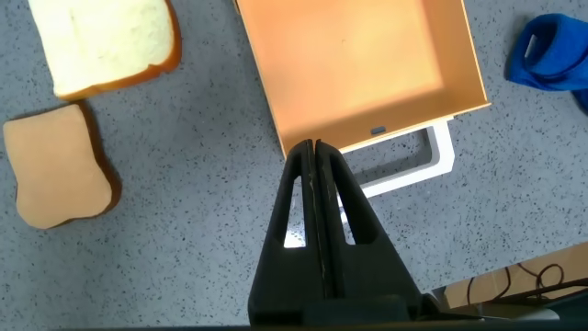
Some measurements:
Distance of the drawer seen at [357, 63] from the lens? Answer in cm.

31.8 cm

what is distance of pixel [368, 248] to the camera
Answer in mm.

75 mm

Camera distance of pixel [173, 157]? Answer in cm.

32.2 cm

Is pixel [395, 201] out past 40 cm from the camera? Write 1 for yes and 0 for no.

0

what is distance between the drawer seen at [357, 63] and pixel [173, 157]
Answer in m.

0.223 m

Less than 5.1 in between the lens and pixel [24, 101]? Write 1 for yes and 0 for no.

0

